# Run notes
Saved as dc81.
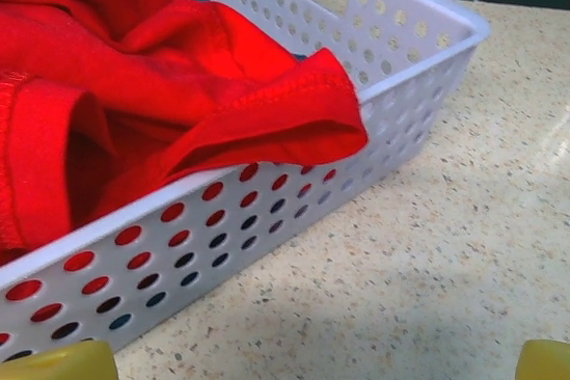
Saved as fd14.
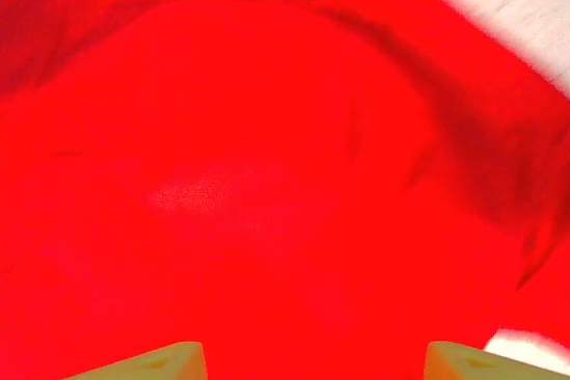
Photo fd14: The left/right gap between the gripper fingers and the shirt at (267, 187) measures 32mm left.
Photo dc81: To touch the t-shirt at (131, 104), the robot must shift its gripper 70mm left, 40mm up and 88mm forward.
